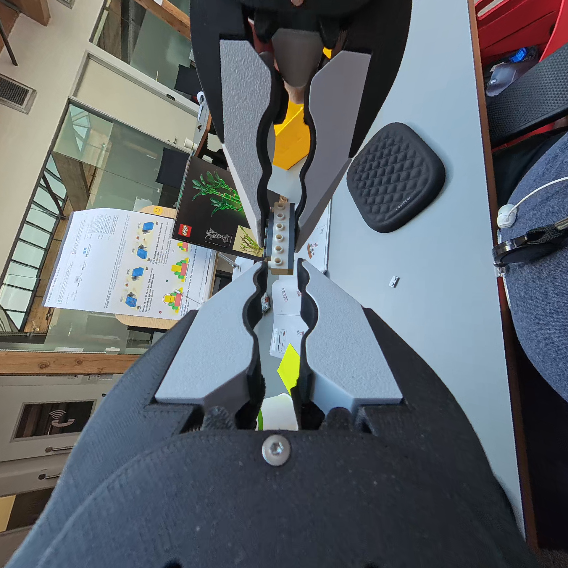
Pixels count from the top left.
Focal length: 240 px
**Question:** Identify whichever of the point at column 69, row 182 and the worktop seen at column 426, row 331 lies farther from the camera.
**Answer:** The point at column 69, row 182

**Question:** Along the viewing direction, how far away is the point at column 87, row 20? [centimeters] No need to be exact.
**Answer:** Roughly 398 centimeters

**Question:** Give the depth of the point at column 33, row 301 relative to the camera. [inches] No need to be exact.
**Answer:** Roughly 140 inches

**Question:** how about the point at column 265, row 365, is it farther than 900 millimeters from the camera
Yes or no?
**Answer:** No

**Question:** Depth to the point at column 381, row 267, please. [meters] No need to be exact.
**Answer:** Roughly 0.38 meters

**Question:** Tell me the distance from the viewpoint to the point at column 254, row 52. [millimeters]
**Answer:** Roughly 108 millimeters

